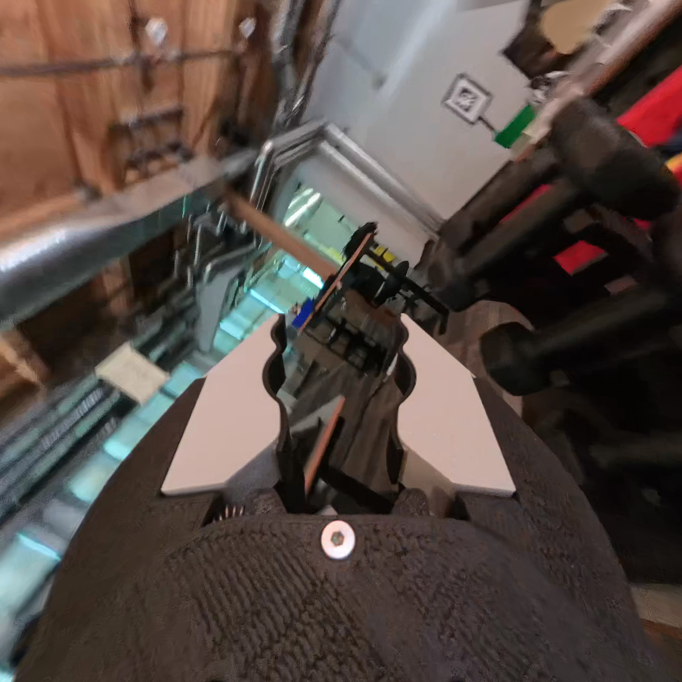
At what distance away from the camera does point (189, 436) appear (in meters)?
0.073

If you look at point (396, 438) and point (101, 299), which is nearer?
point (396, 438)

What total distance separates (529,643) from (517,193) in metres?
0.277

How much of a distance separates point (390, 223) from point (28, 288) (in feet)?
14.624

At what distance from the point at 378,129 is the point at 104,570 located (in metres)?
5.258

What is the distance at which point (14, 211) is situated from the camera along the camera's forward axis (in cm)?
231.2

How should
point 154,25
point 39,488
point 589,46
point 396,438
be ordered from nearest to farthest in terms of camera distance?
point 396,438 < point 589,46 < point 154,25 < point 39,488

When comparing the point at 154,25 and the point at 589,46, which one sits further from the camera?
the point at 154,25

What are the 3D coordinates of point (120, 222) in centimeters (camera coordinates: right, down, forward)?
(-167.3, -89.5, 216.8)

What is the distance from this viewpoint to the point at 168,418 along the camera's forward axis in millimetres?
79

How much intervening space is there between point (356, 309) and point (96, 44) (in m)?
2.972

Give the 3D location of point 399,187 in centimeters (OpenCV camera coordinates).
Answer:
(91.4, -240.8, 447.5)

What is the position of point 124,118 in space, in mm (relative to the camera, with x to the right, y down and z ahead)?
(-1986, -2042, 2625)

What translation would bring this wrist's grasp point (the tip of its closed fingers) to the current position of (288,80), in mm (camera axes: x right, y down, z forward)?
(-569, -2799, 2936)

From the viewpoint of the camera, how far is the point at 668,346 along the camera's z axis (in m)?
0.182

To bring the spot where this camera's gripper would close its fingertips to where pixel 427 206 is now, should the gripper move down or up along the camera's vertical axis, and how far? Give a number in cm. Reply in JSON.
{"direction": "up", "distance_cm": 217.6}

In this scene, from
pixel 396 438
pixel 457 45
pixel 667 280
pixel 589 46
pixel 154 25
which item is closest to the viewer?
pixel 396 438

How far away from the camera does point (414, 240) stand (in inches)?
195.39

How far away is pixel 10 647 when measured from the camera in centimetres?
314.0

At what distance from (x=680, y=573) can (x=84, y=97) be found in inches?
132.26

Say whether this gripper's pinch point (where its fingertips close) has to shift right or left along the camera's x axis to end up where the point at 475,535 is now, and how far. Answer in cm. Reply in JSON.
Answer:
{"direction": "right", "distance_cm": 2.4}

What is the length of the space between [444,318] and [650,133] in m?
2.228

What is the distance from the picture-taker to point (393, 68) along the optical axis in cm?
370.9

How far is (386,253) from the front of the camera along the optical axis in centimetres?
493.6

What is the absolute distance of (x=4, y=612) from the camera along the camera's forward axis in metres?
3.693

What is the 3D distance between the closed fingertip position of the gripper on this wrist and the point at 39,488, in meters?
6.388

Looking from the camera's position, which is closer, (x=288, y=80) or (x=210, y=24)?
(x=210, y=24)
